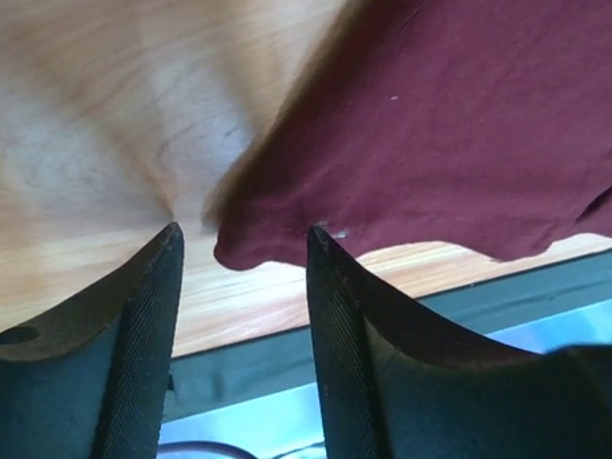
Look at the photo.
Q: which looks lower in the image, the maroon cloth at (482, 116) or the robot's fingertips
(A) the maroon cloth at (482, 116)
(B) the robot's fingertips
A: B
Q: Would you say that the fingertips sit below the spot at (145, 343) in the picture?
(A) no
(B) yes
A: A
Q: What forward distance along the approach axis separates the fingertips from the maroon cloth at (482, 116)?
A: 21 mm.
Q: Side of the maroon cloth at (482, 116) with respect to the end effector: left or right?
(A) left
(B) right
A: B
